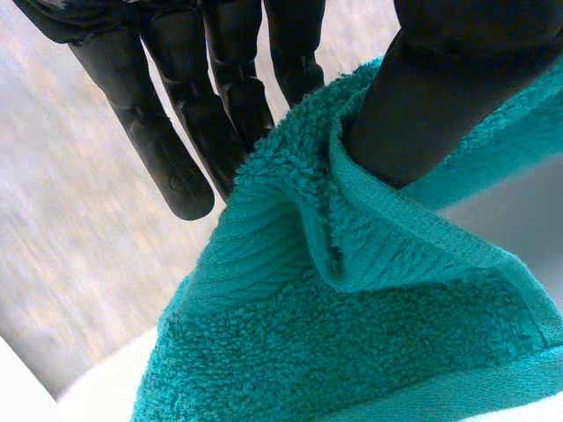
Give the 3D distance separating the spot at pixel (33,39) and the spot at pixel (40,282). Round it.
39 centimeters

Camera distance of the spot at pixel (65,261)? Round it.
57 centimeters

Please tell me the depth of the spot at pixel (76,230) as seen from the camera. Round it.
57 centimeters

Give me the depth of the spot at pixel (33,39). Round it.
53 centimeters

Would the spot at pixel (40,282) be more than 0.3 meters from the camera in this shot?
Yes

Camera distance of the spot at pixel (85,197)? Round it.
57 centimeters

